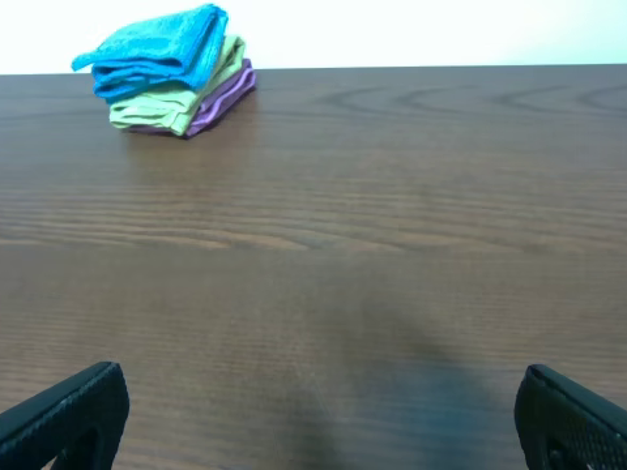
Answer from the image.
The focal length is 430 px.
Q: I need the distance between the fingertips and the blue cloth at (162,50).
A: approximately 40.9 cm
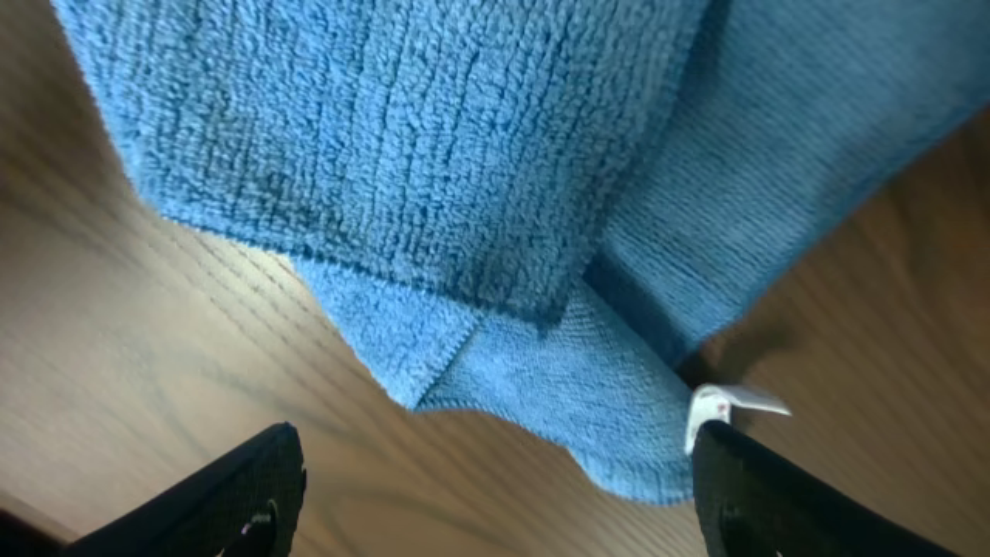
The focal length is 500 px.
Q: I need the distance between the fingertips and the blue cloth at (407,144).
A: approximately 6.5 cm
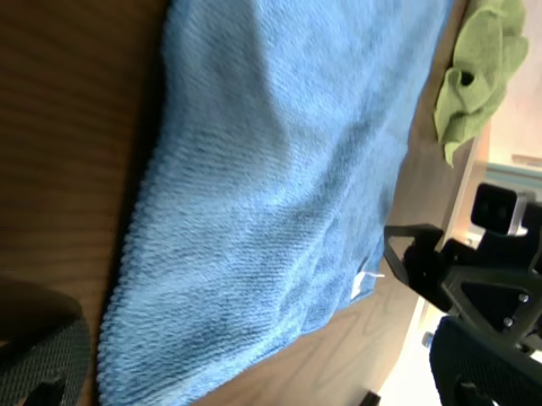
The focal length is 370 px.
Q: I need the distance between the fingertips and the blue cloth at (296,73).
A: approximately 10.3 cm
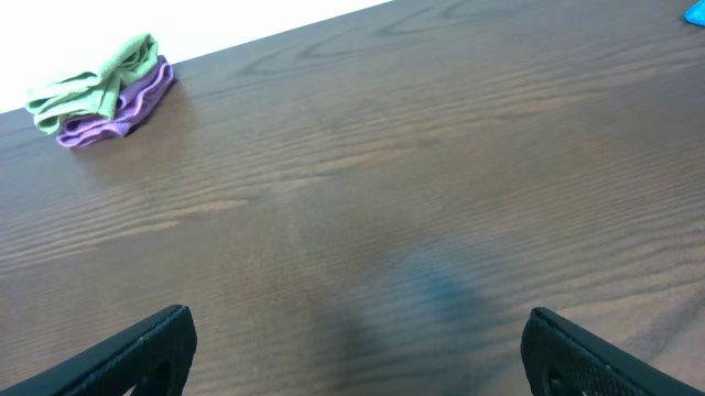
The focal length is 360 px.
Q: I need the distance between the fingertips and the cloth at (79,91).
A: approximately 43.0 cm
